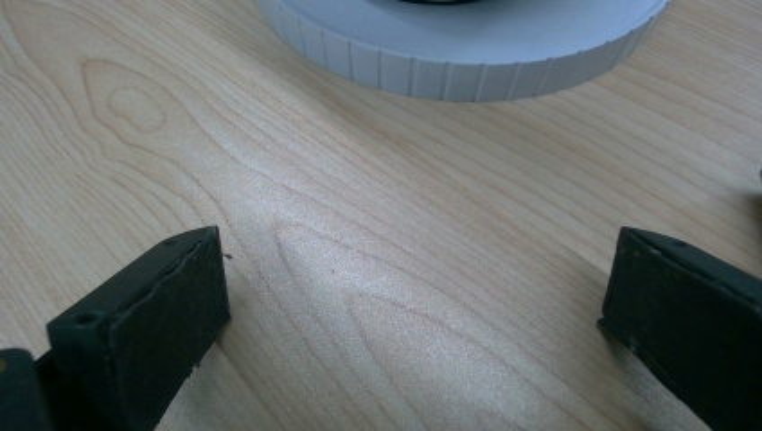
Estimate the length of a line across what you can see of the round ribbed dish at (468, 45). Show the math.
Real size ~ 11.1 cm
Opposite edges: (299, 51), (631, 51)
Size in the image = 631 - 299 = 332 px
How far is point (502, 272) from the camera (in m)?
0.100
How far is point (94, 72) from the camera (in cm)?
13.3
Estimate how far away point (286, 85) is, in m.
0.130
